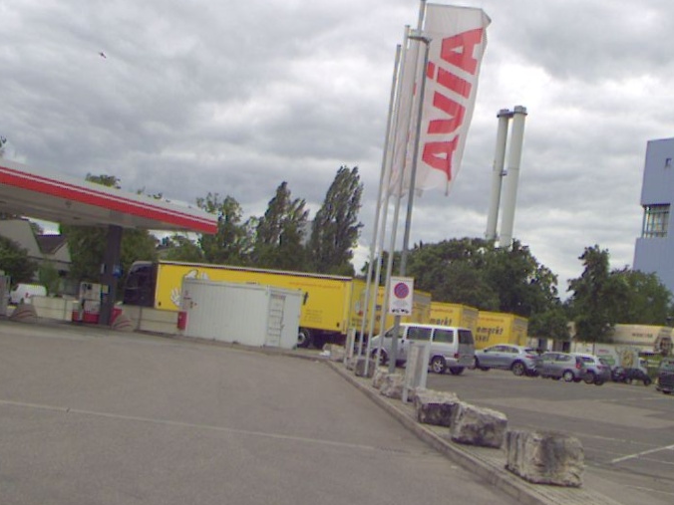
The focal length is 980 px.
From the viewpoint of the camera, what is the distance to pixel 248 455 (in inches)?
431

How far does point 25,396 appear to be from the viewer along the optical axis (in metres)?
14.0

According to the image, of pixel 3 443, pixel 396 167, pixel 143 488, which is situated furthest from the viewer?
pixel 396 167

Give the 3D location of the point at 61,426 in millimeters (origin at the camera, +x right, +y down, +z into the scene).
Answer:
(-3212, 1962, 11442)

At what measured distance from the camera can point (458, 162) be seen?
2620 centimetres

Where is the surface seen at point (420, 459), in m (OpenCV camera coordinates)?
(1.12, 2.66, 12.93)

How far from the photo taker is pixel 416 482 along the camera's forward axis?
1033 cm

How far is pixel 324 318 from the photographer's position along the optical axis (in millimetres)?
52829

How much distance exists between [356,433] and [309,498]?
6697 mm

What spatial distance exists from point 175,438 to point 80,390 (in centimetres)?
473

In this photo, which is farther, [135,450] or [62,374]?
[62,374]

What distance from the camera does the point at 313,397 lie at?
20958mm

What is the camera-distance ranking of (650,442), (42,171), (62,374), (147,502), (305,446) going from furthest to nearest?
1. (42,171)
2. (650,442)
3. (62,374)
4. (305,446)
5. (147,502)

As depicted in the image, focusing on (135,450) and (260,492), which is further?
(135,450)

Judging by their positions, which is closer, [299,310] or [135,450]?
[135,450]

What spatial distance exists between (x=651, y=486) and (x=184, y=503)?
798 centimetres

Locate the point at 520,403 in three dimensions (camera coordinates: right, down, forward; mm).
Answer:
(5228, 4126, 27428)

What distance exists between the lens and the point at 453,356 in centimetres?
4001

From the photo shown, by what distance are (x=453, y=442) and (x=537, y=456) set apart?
12.7 feet

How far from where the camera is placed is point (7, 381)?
50.9 ft

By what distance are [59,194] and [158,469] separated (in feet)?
95.0

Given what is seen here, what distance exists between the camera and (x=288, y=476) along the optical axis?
9676 millimetres

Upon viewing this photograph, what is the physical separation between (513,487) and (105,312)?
1466 inches
